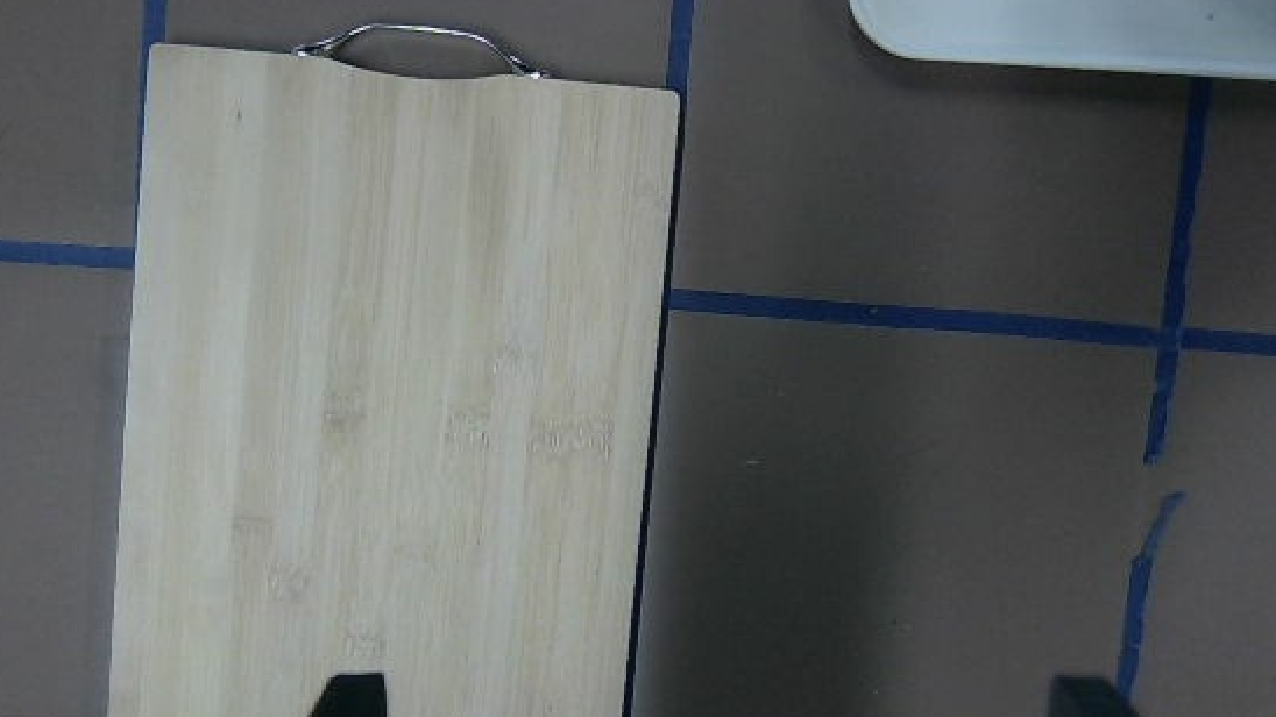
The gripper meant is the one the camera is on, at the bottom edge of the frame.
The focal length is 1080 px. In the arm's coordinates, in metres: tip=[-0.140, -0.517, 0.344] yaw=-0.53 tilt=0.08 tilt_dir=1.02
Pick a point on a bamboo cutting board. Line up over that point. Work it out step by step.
Bamboo cutting board: pixel (397, 308)
Where the gripper would land: (655, 423)
Error right in the picture ≈ -0.118 m
Error up in the picture ≈ 0.057 m
Picture right, in the arm's axes = (cos(yaw), sin(yaw)) = (cos(-0.53), sin(-0.53)) = (0.863, -0.506)
Picture up, in the arm's axes = (-sin(yaw), cos(yaw)) = (0.506, 0.863)
Move = error right * picture right + error up * picture up = -0.118 * (0.863, -0.506) + 0.057 * (0.506, 0.863) = (-0.073, 0.109) m
New position = tip + move = (-0.140, -0.517) + (-0.073, 0.109) = (-0.213, -0.408) m
Distance to move = sqrt((-0.073)^2 + 0.109^2) = 0.131 m
Already lined up (within 0.02 m)? 0.131 >= 0.02, so no
